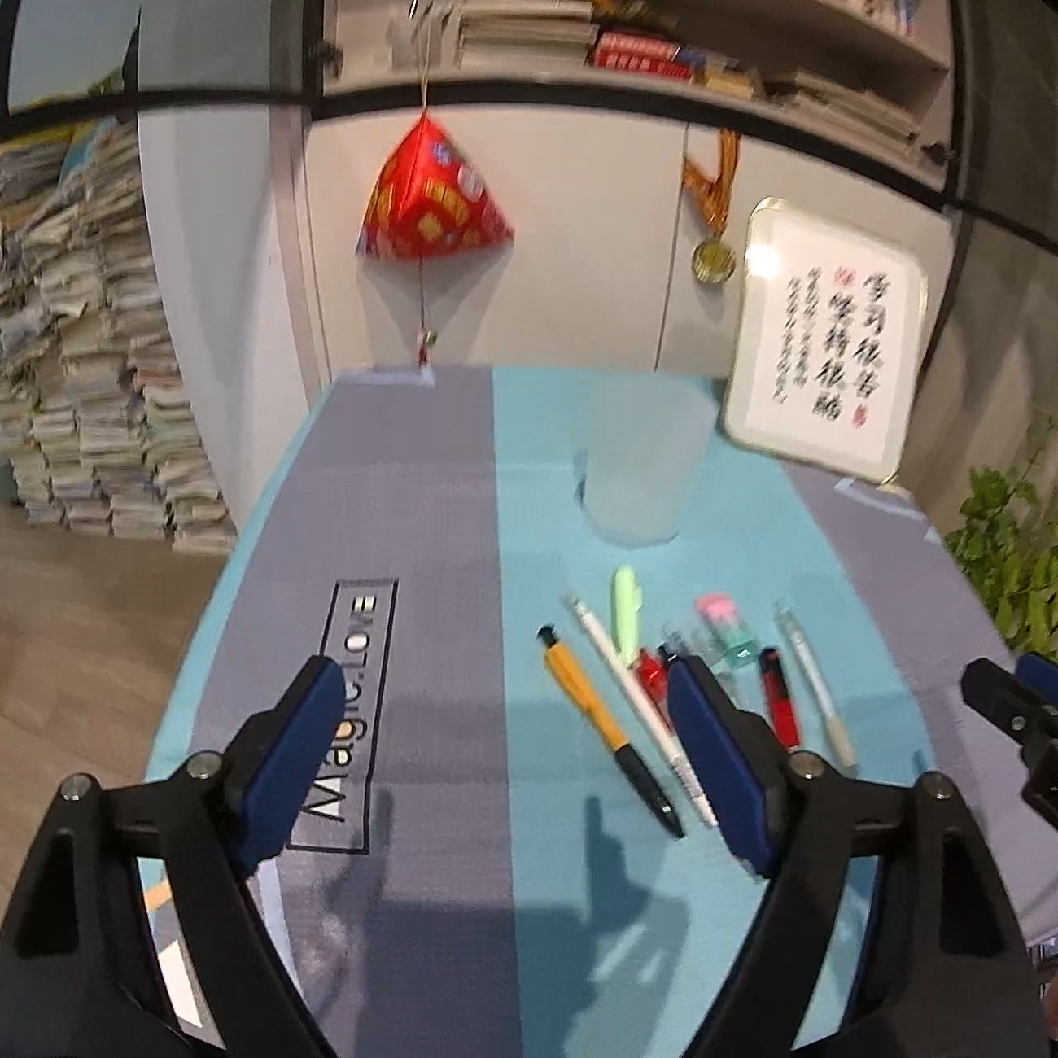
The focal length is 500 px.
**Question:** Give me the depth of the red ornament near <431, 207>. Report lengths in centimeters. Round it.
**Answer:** ~45 centimeters

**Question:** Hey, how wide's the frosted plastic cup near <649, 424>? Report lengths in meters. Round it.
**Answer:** ~0.07 meters

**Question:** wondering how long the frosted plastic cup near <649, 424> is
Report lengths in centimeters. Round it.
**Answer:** ~11 centimeters

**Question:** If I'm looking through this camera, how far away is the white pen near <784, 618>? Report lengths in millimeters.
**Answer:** ~276 millimeters

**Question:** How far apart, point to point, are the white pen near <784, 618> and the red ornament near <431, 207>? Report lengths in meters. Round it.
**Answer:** ~0.51 meters

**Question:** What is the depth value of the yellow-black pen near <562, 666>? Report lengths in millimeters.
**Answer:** ~247 millimeters

